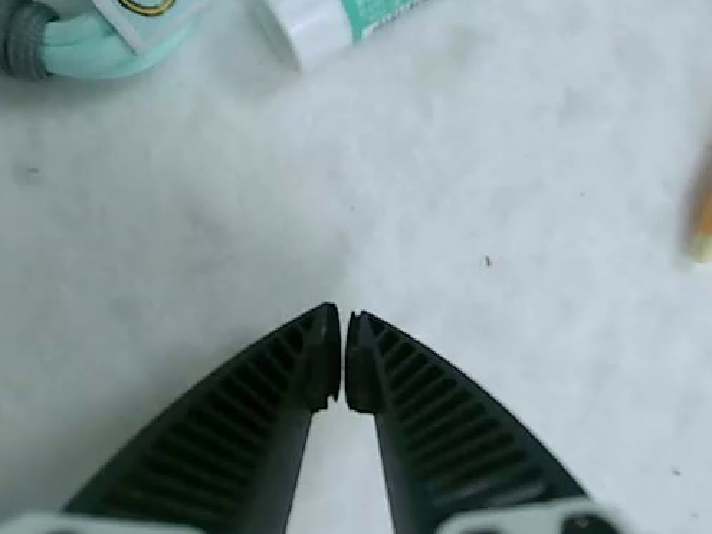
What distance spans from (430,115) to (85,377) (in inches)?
4.53

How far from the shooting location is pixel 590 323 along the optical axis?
0.184m

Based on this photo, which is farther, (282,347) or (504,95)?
(504,95)

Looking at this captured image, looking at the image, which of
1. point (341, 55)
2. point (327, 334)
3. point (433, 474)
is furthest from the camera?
point (341, 55)

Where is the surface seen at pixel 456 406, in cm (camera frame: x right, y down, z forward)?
(1.6, 2.3, 10.7)

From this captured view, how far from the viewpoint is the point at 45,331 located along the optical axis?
170 millimetres

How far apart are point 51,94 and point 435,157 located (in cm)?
10.3

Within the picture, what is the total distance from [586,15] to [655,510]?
0.141 metres

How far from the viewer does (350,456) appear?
175mm

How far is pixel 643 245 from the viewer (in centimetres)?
18.6

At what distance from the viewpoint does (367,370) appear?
122 mm

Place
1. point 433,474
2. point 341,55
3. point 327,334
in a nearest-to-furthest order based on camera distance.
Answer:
1. point 433,474
2. point 327,334
3. point 341,55

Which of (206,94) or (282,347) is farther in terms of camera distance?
(206,94)

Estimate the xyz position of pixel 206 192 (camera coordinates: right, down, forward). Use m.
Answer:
(-0.040, -0.020, 0.174)

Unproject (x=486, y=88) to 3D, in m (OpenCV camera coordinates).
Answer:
(0.037, -0.050, 0.182)

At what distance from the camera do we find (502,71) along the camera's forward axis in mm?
183

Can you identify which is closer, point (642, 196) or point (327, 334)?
point (327, 334)

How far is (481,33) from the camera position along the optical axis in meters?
0.182

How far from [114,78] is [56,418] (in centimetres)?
8.9

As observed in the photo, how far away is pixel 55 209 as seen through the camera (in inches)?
6.70

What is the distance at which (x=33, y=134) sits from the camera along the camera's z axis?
170 millimetres

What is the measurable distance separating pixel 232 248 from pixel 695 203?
0.132 m

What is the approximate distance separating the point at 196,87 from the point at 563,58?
0.103m
